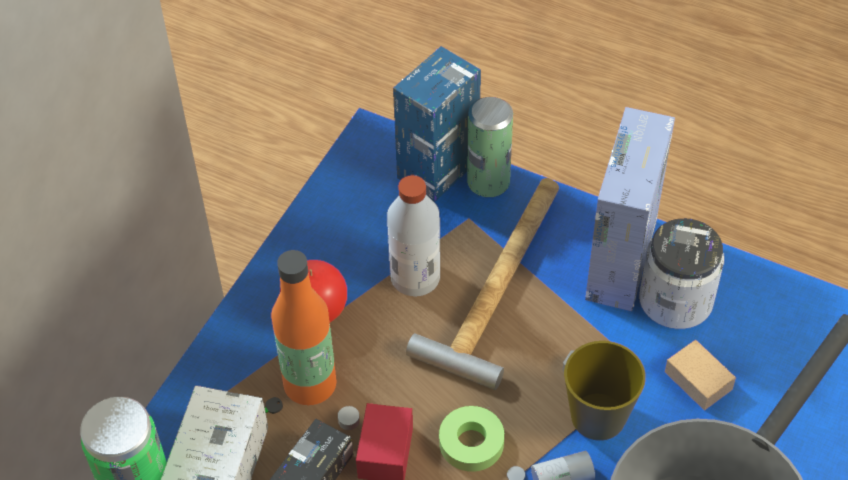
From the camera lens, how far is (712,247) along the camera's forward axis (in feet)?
5.397

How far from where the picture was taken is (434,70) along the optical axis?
173.5cm

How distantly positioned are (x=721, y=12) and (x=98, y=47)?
4.894ft

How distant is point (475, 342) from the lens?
66.21 inches

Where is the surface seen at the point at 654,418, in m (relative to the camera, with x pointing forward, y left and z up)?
(1.640, -0.256, -0.198)

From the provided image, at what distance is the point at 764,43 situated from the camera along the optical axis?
290.4 cm

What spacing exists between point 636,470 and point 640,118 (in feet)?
1.289

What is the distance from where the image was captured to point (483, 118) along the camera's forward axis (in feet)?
5.684

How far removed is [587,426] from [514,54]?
1418 mm

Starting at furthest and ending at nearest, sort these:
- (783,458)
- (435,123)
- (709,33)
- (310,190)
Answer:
(709,33) > (310,190) > (435,123) > (783,458)

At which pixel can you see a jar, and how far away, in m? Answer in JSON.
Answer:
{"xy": [681, 273], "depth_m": 1.626}

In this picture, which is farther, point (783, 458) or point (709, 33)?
point (709, 33)

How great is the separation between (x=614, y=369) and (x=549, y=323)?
124 mm

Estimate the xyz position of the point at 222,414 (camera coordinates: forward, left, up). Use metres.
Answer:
(1.576, 0.215, -0.186)

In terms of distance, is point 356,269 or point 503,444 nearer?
point 503,444

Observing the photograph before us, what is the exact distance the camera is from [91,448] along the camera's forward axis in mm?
1468

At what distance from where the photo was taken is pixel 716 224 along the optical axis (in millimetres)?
2637

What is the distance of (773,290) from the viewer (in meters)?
1.741
